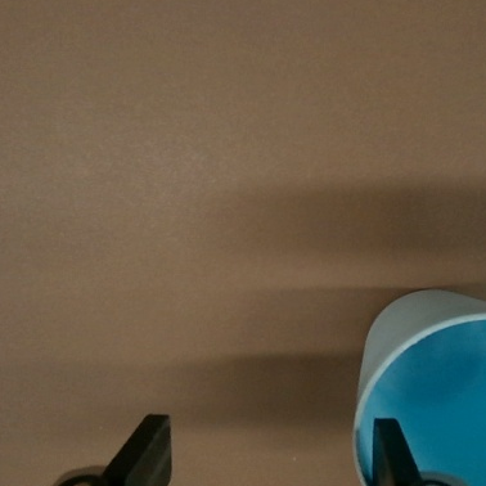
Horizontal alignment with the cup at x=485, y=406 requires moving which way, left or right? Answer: right
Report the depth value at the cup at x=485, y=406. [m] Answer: 0.210
